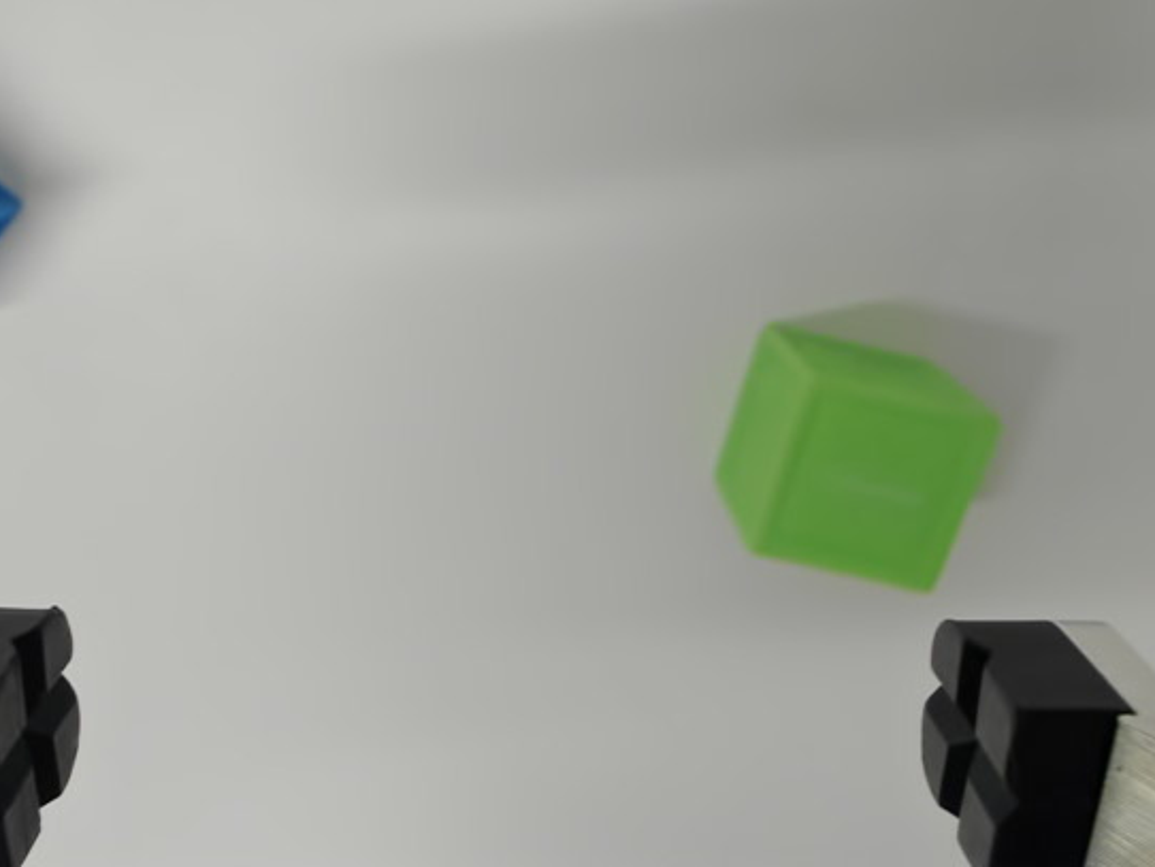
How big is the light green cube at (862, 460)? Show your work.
Actual size ≈ 7.4 cm
Opposite edges: (729, 428), (977, 489)
Apparent size = √((977 − 729)² + (489 − 428)²) = 255 px
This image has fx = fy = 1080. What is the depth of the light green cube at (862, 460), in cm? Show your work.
Depth = focal length × actual size ÷ apparent size = 1080 × 7.4 ÷ 255 = 31.3 cm
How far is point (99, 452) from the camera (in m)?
0.35
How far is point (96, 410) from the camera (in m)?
0.34
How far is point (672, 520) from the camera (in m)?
0.36
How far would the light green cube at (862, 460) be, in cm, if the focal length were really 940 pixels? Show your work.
Depth = focal length × actual size ÷ apparent size = 940 × 7.4 ÷ 255 = 27.3 cm
